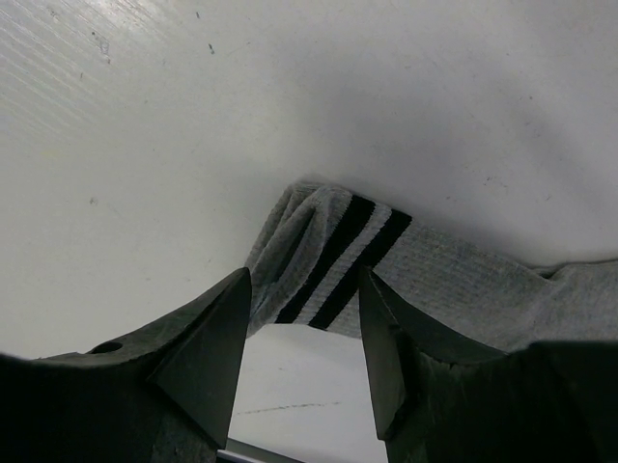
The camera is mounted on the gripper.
**Question:** For this image, is pixel 381,238 less than 6.8 cm away from the camera? Reply YES or NO.
**Answer:** NO

**Question:** What's the range from the camera to pixel 592,87 in centimetres? Answer in a sentence.
**Answer:** From the viewpoint of this photo, pixel 592,87 is 13.5 cm away.

**Question:** Does pixel 74,33 appear deeper in the image than pixel 387,248? Reply YES or NO.
**Answer:** NO

**Question:** Could you estimate how far pixel 320,305 is from the camera in centimetres? Answer in a sentence.
**Answer:** In camera coordinates, pixel 320,305 has a depth of 18.6 cm.

**Question:** What's the depth of pixel 132,130 in this frame in centimetres? Answer in a sentence.
**Answer:** The z-distance from the camera to pixel 132,130 is 13.8 cm.

**Question:** What's the distance from my viewpoint to pixel 558,365 in centimetres? Answer in a sentence.
**Answer:** In this image, the depth of pixel 558,365 is roughly 3.2 cm.

